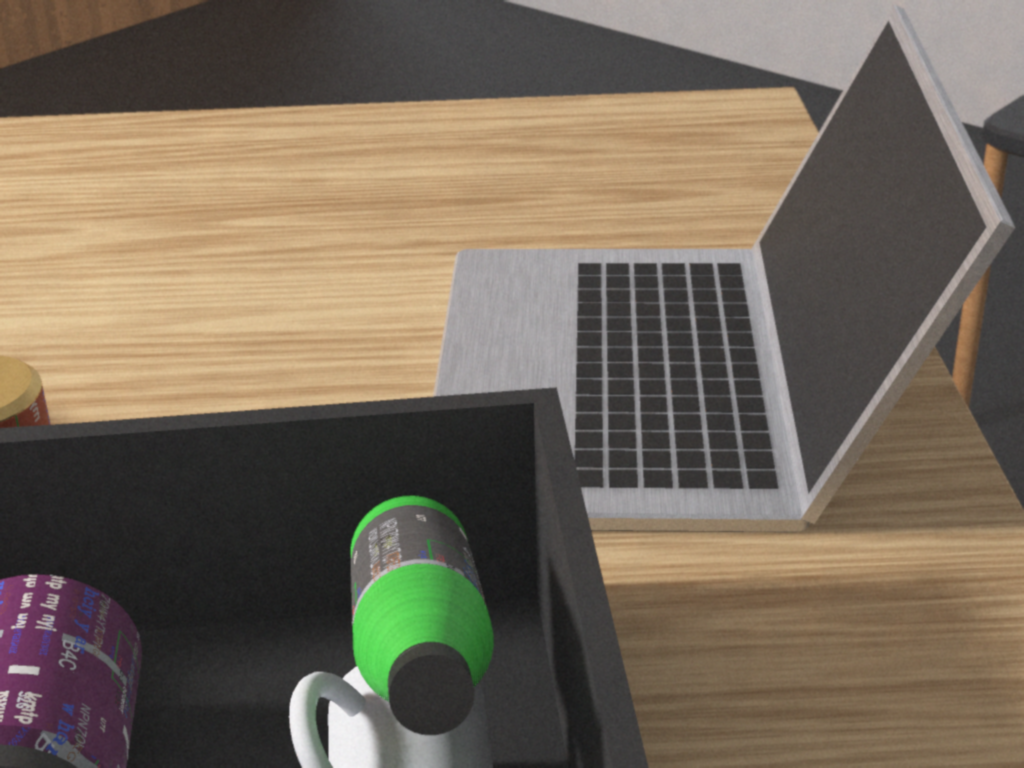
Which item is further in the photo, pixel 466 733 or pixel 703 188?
pixel 703 188

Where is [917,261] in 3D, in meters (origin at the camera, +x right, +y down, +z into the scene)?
(0.209, -0.063, 0.814)

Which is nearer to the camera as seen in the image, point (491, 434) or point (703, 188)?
point (491, 434)

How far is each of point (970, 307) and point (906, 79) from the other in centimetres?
126.4

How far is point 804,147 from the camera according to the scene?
1275 mm

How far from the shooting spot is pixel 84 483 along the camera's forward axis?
28.87 inches

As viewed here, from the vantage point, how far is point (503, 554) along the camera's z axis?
781 mm

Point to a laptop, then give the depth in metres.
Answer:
(754, 332), 1.001 metres

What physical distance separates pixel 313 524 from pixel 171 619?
0.297ft

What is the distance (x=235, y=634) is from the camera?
779mm

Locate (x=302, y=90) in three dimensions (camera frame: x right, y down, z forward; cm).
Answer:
(-45.3, -63.4, 340.8)

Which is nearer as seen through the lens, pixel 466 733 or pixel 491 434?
pixel 466 733

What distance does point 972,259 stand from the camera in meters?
0.75

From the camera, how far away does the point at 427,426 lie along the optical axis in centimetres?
73.6

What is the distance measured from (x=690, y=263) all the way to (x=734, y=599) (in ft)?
1.12

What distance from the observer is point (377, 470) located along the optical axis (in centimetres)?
74.6

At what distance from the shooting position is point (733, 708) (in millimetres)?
731

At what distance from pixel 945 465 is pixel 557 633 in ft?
0.99
